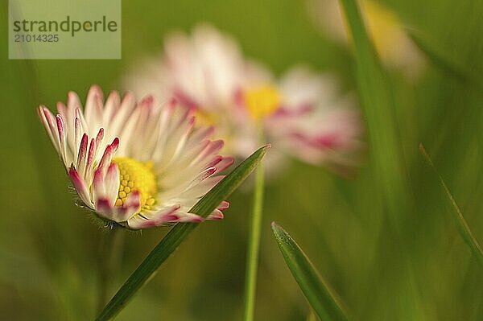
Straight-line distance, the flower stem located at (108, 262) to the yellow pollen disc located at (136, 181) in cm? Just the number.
1.6
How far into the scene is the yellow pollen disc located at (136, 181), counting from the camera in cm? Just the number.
12.8
